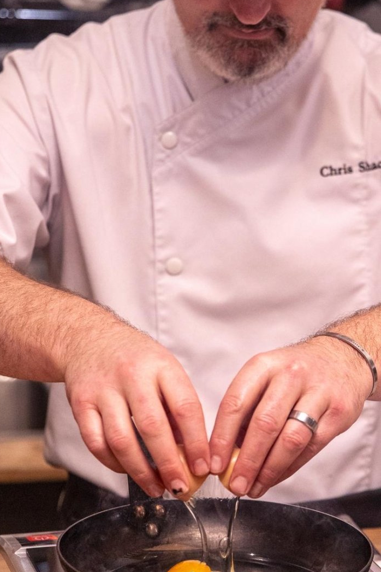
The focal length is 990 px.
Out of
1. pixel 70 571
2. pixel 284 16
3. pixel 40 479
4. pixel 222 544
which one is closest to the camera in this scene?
pixel 70 571

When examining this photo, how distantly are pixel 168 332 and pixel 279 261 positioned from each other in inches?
8.6

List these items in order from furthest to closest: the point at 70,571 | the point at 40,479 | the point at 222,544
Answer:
the point at 40,479, the point at 222,544, the point at 70,571

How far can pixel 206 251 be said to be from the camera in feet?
5.41

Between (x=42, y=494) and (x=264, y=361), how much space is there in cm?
143

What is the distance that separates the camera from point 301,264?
1.65 m

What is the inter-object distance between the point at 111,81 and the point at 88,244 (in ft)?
0.96

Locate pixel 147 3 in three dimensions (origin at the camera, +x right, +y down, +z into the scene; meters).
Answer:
(-0.10, -0.68, 2.38)

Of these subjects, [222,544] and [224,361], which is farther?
[224,361]

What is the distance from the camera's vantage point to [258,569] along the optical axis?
104cm

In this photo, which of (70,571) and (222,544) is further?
(222,544)

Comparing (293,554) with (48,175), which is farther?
(48,175)

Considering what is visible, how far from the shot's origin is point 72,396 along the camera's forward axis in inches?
41.3

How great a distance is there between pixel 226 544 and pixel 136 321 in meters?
0.67

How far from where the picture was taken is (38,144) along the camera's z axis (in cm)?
165

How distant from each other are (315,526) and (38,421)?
1.38 meters

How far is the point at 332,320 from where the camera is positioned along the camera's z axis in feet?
5.47

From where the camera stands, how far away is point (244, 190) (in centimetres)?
165

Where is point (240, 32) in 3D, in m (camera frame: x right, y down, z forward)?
(0.07, -0.38, 1.48)

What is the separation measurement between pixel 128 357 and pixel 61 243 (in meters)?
0.75

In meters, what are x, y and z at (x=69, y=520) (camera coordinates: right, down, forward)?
(-0.20, 0.38, 1.62)

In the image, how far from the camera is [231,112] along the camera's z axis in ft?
5.34

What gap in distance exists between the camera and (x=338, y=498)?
1620 mm
